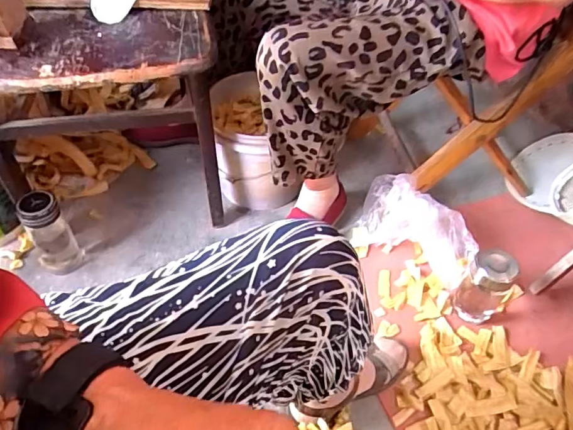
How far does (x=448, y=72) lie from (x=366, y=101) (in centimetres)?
13.1

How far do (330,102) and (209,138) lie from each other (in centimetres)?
26.7

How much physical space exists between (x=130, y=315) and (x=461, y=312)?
2.262ft

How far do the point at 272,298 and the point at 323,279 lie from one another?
0.048 m

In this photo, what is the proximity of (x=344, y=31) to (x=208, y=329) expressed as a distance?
1.539ft

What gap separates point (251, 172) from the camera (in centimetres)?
96.5

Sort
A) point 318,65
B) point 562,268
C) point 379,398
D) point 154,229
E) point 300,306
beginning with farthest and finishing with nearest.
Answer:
point 154,229 → point 562,268 → point 379,398 → point 318,65 → point 300,306

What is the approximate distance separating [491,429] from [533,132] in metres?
0.846

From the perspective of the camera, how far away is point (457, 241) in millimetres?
907

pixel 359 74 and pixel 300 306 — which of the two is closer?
pixel 300 306

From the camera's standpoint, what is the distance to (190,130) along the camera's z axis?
113.3cm

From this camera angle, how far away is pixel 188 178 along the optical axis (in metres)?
1.102

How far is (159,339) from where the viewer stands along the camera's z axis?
0.363 metres

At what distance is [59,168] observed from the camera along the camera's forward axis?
106.3cm

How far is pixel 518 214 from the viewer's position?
1118 millimetres

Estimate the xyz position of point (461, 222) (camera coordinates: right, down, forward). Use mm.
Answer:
(338, 15, 901)

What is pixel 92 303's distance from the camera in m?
0.383

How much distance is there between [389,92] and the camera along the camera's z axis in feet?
2.348

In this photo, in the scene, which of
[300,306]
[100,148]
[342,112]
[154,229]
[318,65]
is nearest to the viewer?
[300,306]

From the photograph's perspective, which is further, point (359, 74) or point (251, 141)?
point (251, 141)

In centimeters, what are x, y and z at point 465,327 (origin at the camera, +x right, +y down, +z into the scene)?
(33.3, 21.0, 86.8)

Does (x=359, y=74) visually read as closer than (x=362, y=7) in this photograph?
Yes

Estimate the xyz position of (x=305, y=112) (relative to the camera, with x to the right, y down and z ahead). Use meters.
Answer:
(0.029, -0.154, 0.703)
